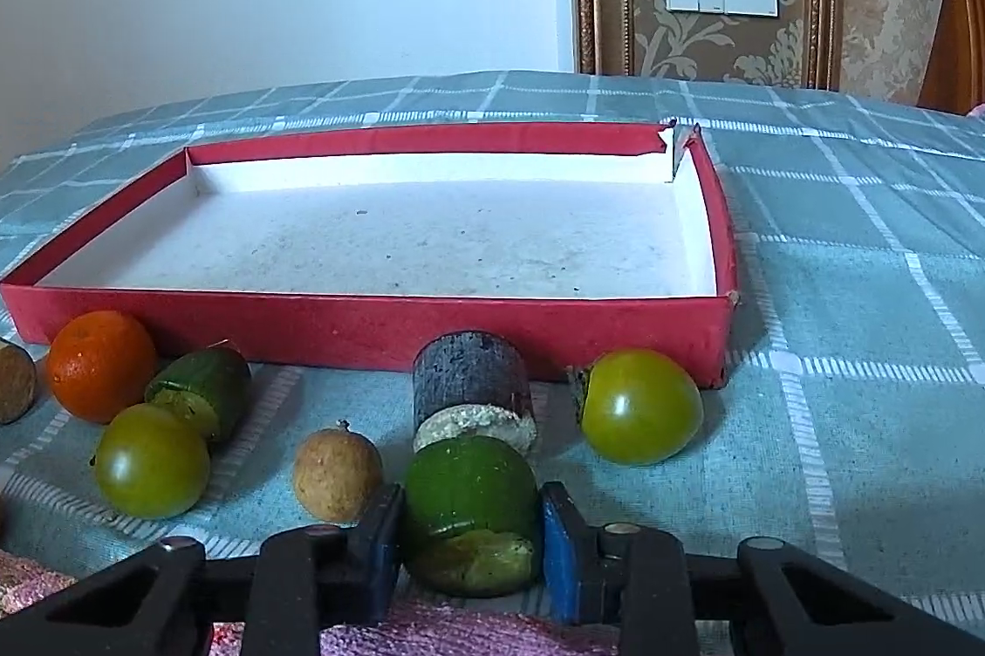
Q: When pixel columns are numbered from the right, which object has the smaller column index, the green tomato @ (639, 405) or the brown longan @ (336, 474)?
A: The green tomato
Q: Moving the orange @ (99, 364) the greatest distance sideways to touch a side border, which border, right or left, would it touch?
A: Right
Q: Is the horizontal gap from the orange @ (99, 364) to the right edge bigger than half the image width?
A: Yes
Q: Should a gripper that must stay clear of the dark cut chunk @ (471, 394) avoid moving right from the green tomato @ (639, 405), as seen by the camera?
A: No
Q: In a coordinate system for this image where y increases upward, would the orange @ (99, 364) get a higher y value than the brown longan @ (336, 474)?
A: Yes
